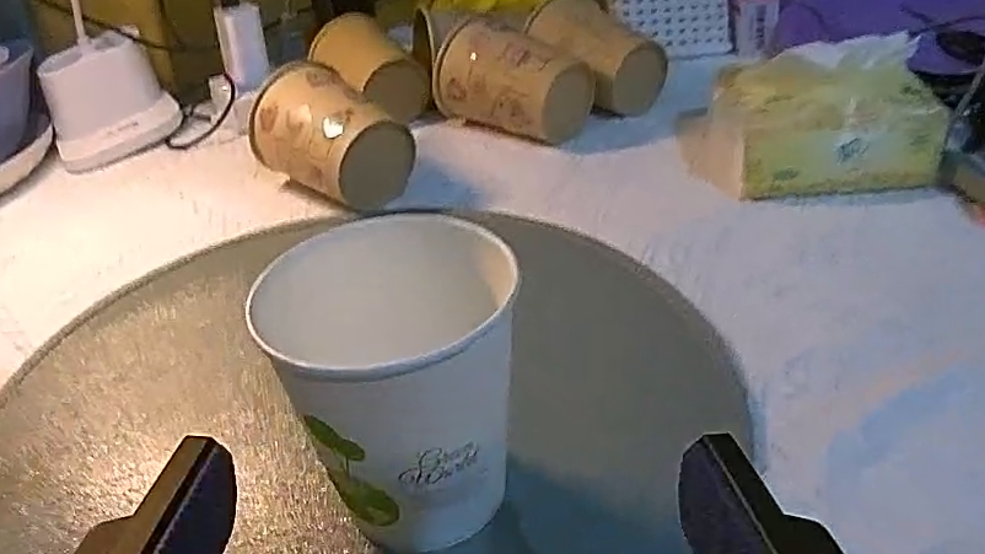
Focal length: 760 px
(1) With the white paper cup near (381, 322) as reference, pick right or left: where is the desk lamp near (101, 90) in the image?
[A] left [B] right
Solution: A
(2) Is the white paper cup near (381, 322) too broad to fit between fingers with a 8 cm opening?
[A] Yes [B] No
Solution: B
(3) For the desk lamp near (101, 90) to reach the white paper cup near (381, 322), which vertical direction in the image does it need to move?
[A] up [B] down
Solution: B
(4) In comparison to the desk lamp near (101, 90), how is the white paper cup near (381, 322) placed relative to the camera: closer or farther?
[A] farther [B] closer
Solution: B
